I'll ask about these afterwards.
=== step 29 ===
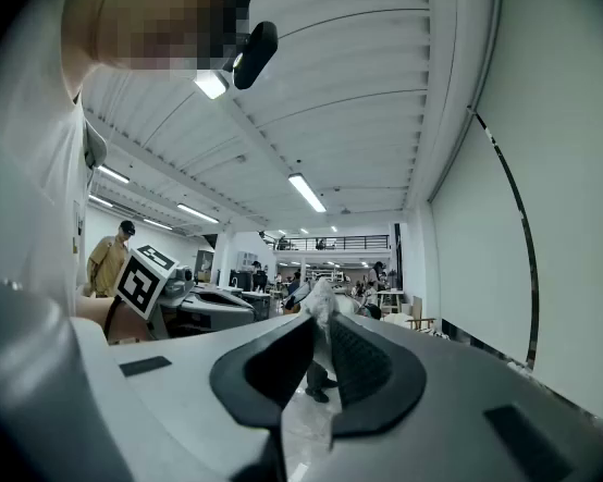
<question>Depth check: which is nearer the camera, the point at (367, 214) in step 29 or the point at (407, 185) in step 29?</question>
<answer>The point at (407, 185) in step 29</answer>
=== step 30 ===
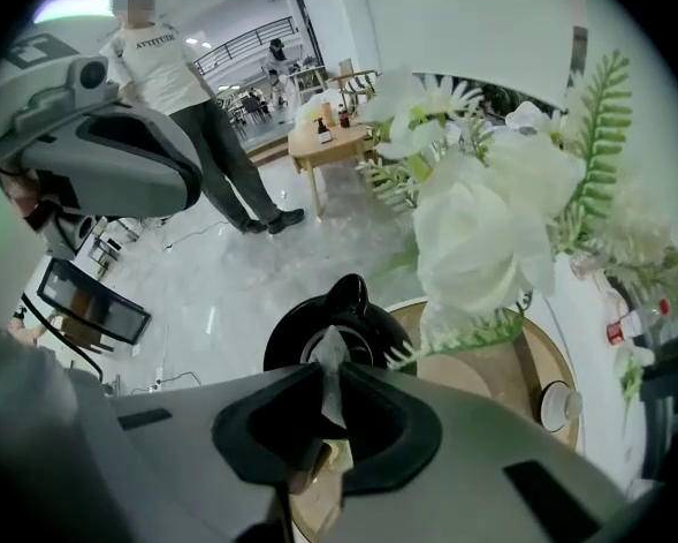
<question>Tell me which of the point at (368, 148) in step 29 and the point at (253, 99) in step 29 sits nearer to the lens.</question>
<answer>The point at (253, 99) in step 29</answer>
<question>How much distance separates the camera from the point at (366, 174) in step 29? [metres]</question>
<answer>About 2.40 metres</answer>
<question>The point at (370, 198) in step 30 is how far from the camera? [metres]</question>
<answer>About 1.22 metres</answer>
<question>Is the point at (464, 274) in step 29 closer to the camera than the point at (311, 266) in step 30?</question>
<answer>Nope</answer>
